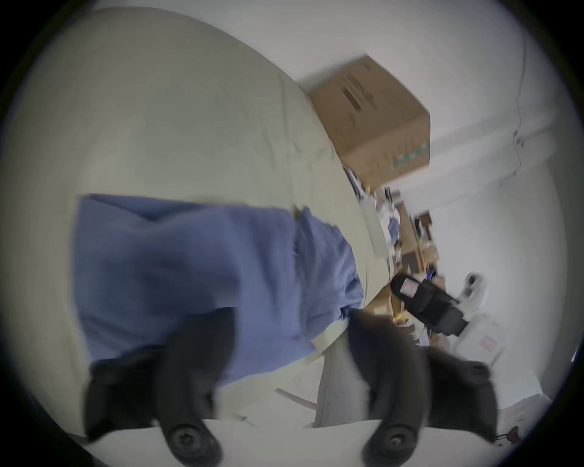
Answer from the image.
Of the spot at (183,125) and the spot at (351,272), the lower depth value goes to the spot at (183,125).
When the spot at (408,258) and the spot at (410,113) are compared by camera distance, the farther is the spot at (408,258).
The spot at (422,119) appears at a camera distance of 49.2 cm.
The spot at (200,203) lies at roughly 16.1 cm from the camera.
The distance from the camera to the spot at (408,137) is 61.2 cm.
